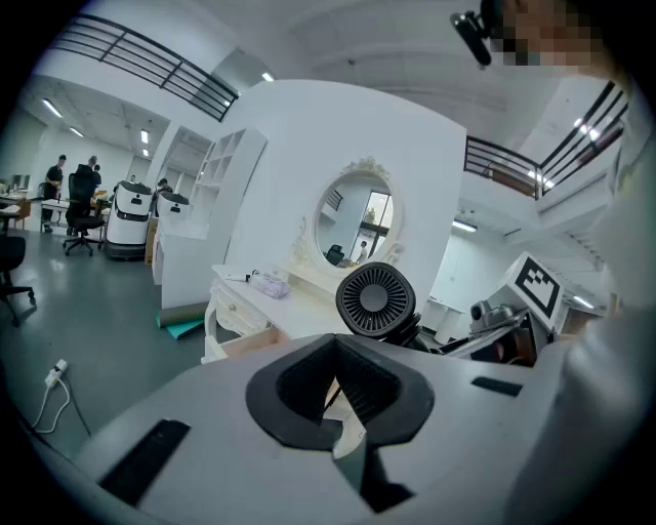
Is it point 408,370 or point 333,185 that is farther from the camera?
point 333,185

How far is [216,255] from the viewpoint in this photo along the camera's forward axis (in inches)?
52.58

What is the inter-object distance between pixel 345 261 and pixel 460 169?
834 millimetres

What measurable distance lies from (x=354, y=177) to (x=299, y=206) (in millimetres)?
401

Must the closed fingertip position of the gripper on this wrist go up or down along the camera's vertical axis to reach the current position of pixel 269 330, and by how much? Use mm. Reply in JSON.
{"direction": "down", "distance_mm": 199}

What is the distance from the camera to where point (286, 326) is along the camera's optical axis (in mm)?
485

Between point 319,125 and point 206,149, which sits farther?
point 206,149

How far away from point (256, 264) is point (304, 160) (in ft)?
2.908

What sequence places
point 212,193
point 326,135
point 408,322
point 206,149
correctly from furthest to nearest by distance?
1. point 206,149
2. point 212,193
3. point 326,135
4. point 408,322

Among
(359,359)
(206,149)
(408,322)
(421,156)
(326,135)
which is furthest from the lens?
(206,149)

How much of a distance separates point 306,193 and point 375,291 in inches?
39.34

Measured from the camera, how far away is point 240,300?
1.932 feet

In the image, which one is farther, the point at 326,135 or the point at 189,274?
the point at 189,274

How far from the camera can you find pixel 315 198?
0.943m

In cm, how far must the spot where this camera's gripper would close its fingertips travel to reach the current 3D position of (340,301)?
3.7

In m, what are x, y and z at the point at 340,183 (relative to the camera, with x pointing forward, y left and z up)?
(0.904, -0.064, 0.486)

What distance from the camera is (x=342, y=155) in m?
0.888

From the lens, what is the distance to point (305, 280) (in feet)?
2.633

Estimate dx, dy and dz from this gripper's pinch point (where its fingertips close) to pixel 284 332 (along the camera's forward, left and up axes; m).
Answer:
(0.362, 0.160, -0.184)

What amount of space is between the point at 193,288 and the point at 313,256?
128.6 cm

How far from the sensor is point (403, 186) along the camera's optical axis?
2.390ft

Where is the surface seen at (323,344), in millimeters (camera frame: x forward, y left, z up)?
(95, 5, -55)

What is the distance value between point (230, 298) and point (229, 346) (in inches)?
11.94

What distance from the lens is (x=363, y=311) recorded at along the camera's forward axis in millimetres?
136

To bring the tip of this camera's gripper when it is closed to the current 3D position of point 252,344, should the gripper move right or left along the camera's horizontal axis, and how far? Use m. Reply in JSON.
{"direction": "left", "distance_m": 0.267}

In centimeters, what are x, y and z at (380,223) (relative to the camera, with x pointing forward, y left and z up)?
(81.0, -27.5, 20.7)

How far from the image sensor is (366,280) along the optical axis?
0.144 meters
